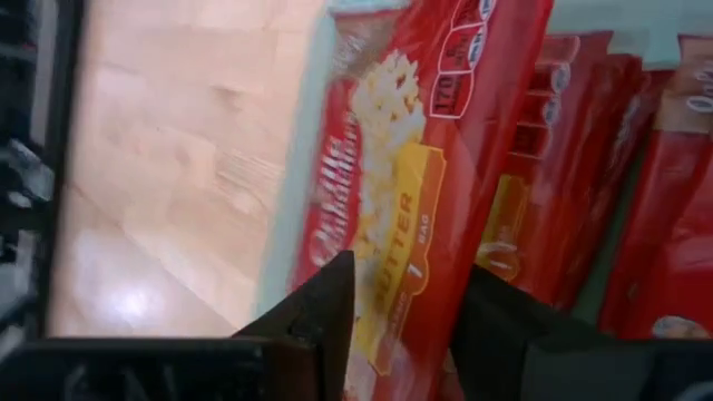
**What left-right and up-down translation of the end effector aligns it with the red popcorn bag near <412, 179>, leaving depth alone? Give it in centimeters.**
0.4 centimeters right / 2.9 centimeters up

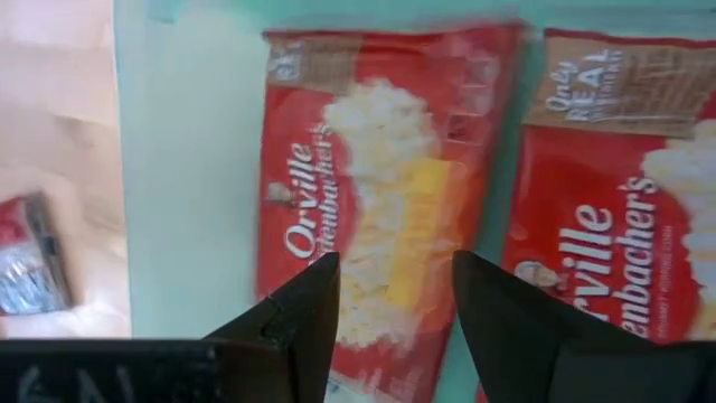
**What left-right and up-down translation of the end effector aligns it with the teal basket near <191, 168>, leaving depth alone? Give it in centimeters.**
11.0 centimeters left / 0.0 centimeters up

